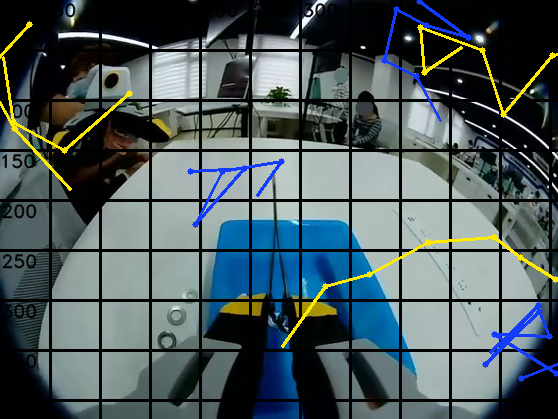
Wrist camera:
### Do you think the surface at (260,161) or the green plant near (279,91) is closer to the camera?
The surface at (260,161).

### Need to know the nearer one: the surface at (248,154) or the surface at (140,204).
The surface at (140,204).

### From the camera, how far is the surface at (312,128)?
201 centimetres.

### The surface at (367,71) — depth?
303 centimetres.

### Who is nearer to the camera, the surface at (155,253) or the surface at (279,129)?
The surface at (155,253).

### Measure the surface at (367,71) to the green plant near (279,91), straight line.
260 centimetres.

